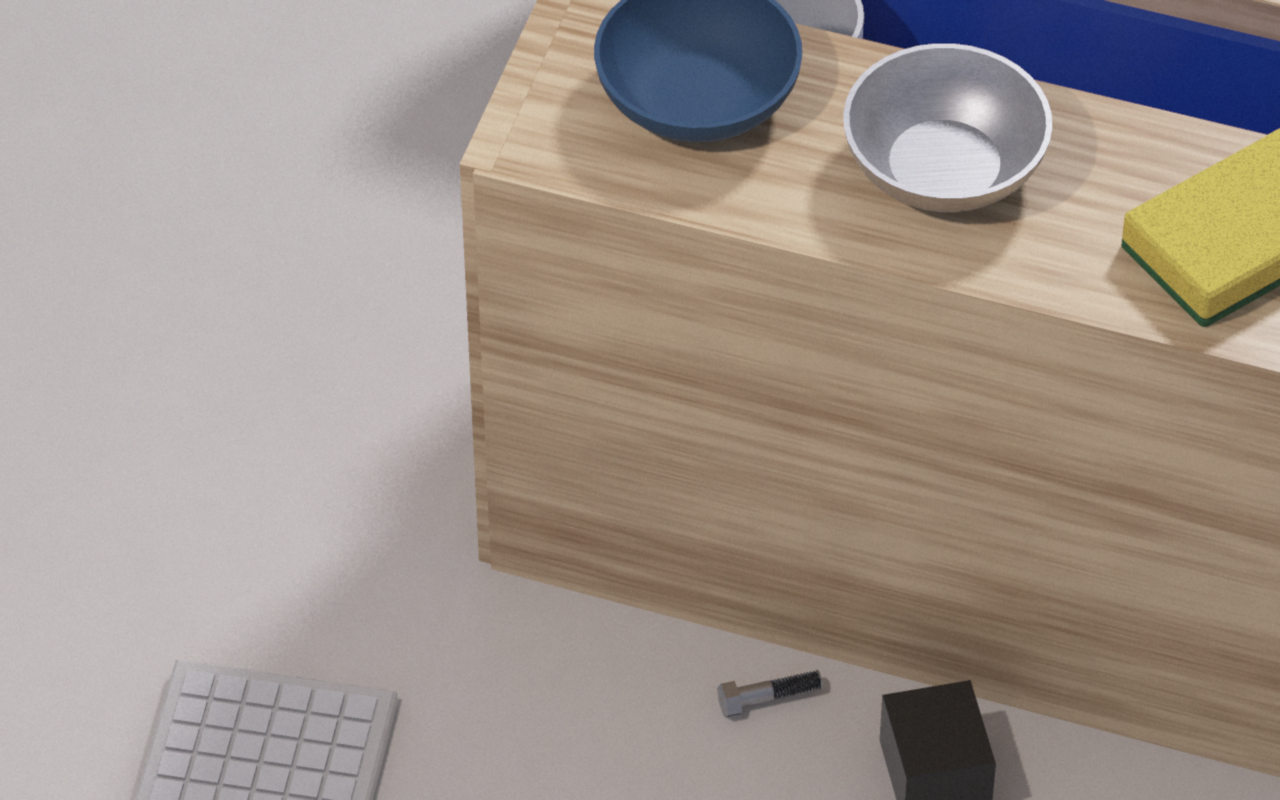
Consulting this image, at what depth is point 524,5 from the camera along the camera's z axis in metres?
3.09

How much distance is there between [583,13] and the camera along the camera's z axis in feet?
8.54

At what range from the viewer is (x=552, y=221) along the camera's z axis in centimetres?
254.0

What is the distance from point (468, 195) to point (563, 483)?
231 millimetres

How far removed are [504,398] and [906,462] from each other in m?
0.23

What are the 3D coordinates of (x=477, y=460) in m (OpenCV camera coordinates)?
(-0.093, 0.035, 2.731)

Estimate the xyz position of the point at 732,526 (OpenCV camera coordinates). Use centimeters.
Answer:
(5.2, 7.1, 269.4)

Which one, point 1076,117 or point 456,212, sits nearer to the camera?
point 1076,117

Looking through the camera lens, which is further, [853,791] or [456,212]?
[456,212]

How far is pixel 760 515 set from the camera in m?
2.68

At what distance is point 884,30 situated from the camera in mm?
2738

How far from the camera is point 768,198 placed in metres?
2.52

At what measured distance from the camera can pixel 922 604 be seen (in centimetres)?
269.3

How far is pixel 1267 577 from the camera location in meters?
2.57

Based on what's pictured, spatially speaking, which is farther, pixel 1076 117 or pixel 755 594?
pixel 755 594

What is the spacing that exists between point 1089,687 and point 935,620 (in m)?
0.10

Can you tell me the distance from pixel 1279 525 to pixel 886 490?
22.2cm

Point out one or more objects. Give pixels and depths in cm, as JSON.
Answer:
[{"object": "bolt", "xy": [765, 691], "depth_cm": 272.9}, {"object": "bowl", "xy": [947, 126], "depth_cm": 254.5}]
